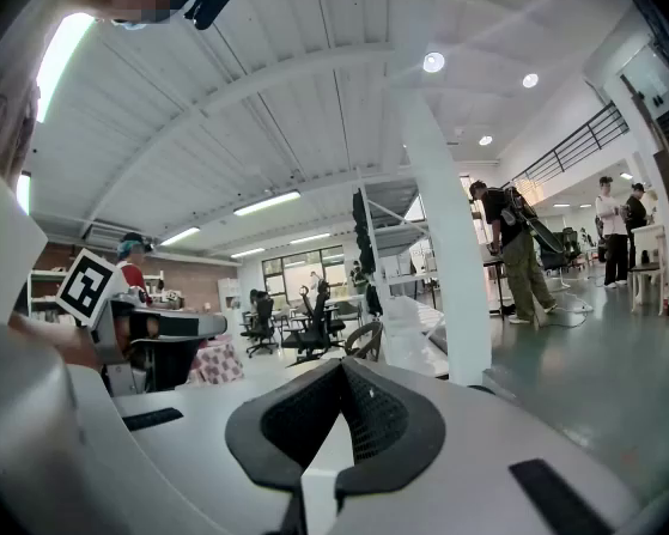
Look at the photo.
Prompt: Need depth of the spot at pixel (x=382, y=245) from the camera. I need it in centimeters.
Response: 205.4 cm

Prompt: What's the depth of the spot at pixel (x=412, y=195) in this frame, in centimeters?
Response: 170.4 cm

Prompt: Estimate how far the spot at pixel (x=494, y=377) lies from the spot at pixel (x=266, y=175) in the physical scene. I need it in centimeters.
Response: 343.6 cm

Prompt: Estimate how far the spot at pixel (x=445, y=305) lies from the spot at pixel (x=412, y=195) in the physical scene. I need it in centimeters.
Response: 116.8 cm

